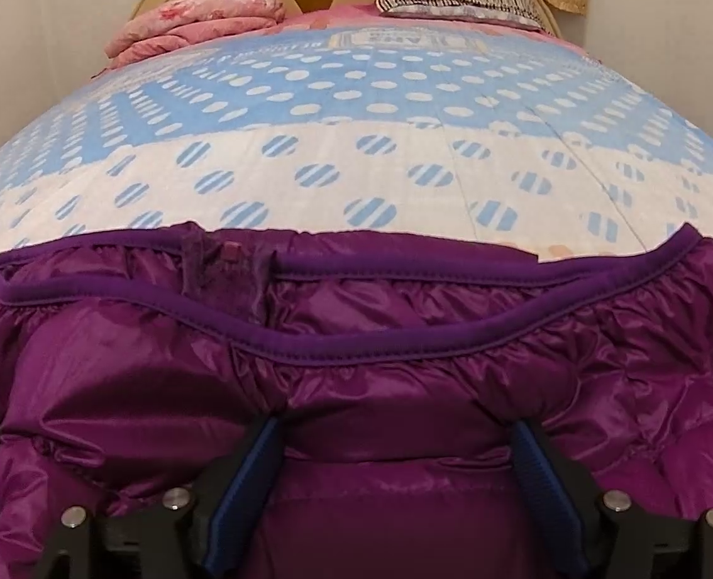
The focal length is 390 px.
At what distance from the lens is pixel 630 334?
0.10 metres

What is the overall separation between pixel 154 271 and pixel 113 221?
0.521ft

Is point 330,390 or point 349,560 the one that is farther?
point 330,390

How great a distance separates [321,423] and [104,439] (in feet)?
0.21

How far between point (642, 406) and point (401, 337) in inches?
3.38

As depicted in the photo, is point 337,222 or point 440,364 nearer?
point 440,364

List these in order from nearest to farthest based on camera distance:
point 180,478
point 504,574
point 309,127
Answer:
1. point 504,574
2. point 180,478
3. point 309,127

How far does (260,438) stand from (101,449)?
0.159 ft

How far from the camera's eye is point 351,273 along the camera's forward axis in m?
0.12

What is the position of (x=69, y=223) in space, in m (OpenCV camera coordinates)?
(-0.226, -0.057, 0.238)

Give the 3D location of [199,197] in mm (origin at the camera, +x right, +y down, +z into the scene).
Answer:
(-105, -63, 239)

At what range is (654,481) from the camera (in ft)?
0.27

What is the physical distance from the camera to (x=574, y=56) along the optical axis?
672mm

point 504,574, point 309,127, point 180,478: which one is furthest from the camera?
point 309,127

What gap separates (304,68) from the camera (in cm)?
46.9

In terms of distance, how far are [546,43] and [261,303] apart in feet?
3.43

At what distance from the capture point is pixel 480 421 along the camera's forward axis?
0.10m

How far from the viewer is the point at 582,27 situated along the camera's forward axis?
1.15 metres

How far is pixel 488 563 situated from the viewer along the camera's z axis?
70 mm

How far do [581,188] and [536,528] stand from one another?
24.3 centimetres

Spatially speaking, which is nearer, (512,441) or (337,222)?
(512,441)

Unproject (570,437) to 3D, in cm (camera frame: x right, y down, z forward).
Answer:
(6.3, 4.3, 9.5)

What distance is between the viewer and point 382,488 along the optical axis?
9.0 cm
